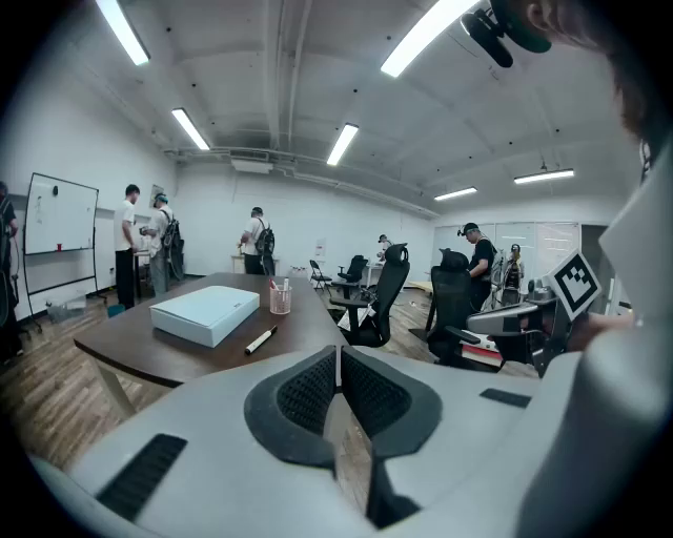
Measured from the camera, the closer of the surface at (x=365, y=179) and the surface at (x=215, y=199) is the surface at (x=215, y=199).
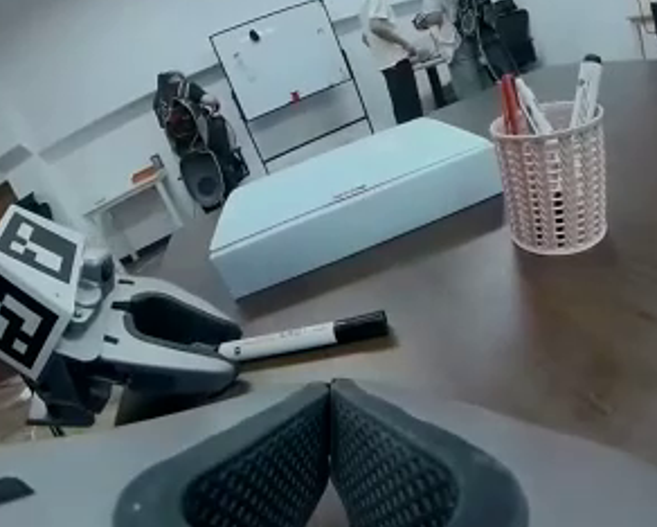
Measured from the camera, the closer of the surface at (x=343, y=203) and the surface at (x=181, y=129) is the surface at (x=343, y=203).
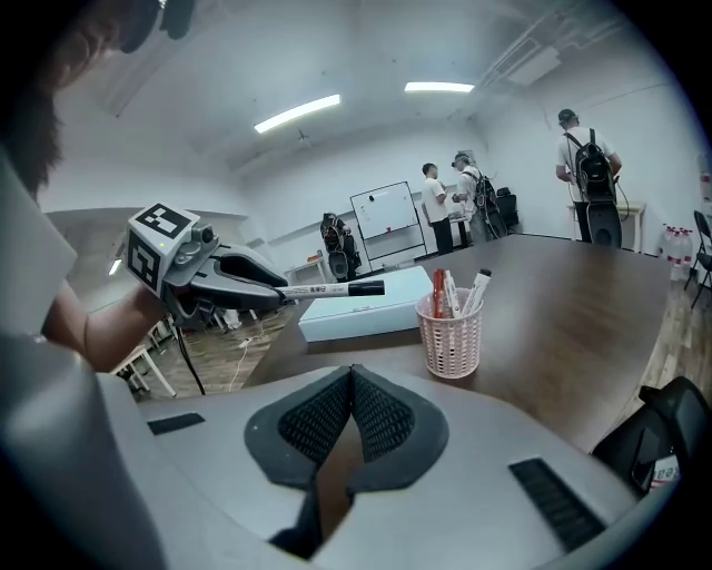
Measured from the camera, the closer of the surface at (x=346, y=248) and the surface at (x=508, y=295) is the surface at (x=508, y=295).
